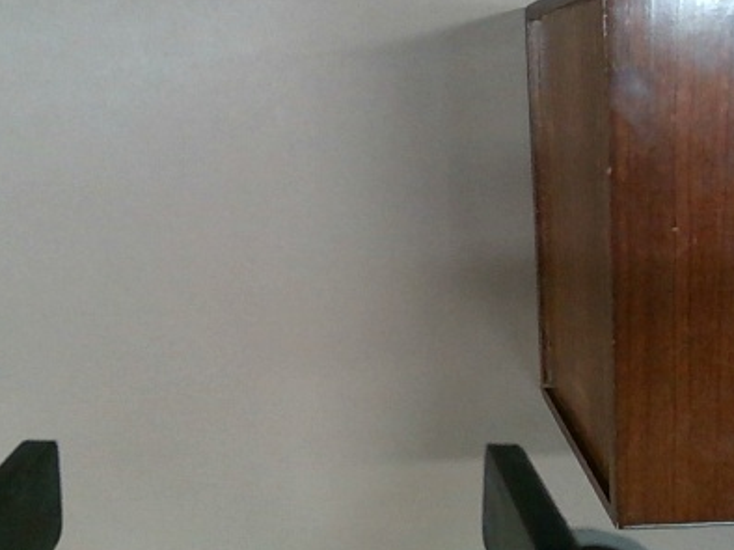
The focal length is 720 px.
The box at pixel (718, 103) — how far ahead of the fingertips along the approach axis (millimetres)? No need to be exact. Estimated 253 mm.
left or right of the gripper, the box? Right!
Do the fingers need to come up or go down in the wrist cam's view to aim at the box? The gripper should go up.
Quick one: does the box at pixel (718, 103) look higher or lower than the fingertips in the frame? In the frame, the box at pixel (718, 103) appears higher than the fingertips.
